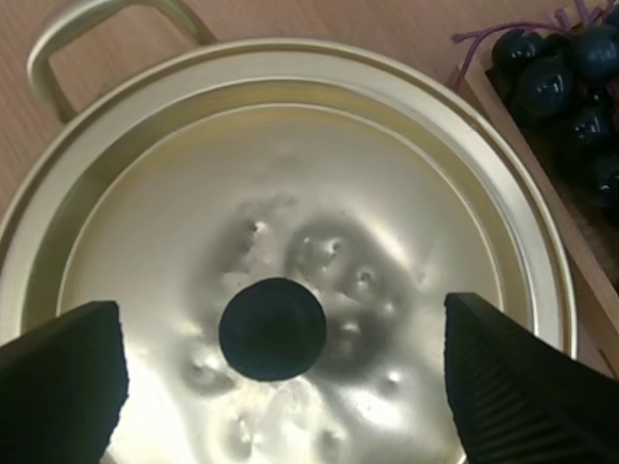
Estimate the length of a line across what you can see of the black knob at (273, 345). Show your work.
True size ≈ 2.5 cm
Edges: (273, 279), (273, 382)
Size in pixels = 382 - 279 = 103 px
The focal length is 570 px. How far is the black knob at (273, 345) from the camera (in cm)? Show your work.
Distance from the camera = focal length * true size / size in pixels = 570 * 2.5 / 103 = 13.8 cm
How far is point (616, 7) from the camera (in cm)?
21.6
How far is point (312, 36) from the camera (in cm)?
25.5
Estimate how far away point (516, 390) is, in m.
0.080
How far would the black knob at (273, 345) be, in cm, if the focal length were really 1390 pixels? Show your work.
Distance from the camera = focal length * true size / size in pixels = 1390 * 2.5 / 103 = 33.7 cm
